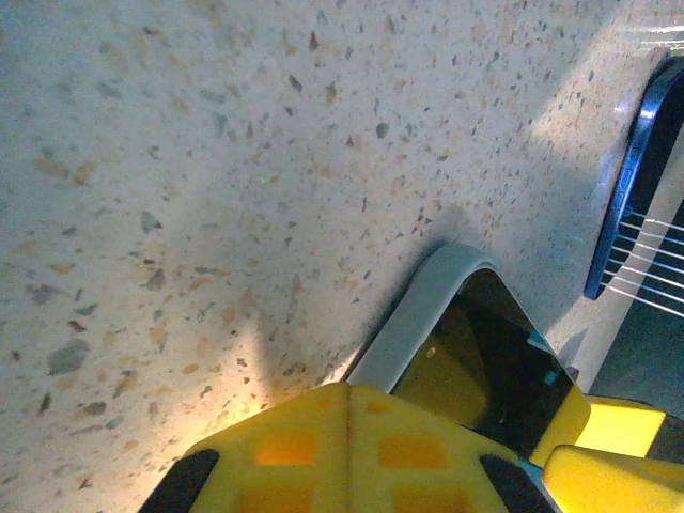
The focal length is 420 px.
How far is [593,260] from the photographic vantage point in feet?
0.85

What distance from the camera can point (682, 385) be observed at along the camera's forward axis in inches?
22.00

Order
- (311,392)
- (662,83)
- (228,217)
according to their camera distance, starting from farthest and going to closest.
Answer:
(662,83), (311,392), (228,217)

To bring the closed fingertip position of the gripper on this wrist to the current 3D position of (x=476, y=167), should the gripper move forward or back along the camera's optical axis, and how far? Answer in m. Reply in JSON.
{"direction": "forward", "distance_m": 0.018}

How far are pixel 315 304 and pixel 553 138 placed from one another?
109 mm

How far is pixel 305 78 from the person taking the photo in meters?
0.06

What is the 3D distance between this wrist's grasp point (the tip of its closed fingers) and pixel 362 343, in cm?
1.6

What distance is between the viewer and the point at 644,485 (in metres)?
0.12

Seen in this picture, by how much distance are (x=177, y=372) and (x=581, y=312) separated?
31.6cm

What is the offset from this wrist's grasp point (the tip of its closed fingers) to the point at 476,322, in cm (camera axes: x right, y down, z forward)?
(3.5, -1.6, 2.0)

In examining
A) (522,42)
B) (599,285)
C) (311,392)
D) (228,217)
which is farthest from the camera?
(599,285)

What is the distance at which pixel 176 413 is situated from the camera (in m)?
0.07

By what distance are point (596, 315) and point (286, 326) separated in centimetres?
36.9

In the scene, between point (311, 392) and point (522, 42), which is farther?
point (522, 42)

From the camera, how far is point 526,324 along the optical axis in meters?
0.14

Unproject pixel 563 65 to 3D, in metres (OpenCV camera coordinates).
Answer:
(0.068, -0.058, 0.126)

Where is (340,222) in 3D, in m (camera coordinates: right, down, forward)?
(0.000, -0.006, 0.081)

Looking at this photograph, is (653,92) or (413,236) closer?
(413,236)

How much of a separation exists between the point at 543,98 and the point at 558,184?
0.05 meters

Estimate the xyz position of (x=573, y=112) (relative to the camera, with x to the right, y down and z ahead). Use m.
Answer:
(0.082, -0.051, 0.146)

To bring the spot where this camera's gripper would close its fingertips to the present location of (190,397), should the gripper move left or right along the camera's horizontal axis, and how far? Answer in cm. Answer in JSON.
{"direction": "left", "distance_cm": 2.7}

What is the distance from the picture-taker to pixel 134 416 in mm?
64

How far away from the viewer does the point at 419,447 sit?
0.227 feet

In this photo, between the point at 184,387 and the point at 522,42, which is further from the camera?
the point at 522,42

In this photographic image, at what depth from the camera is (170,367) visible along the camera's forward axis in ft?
0.21
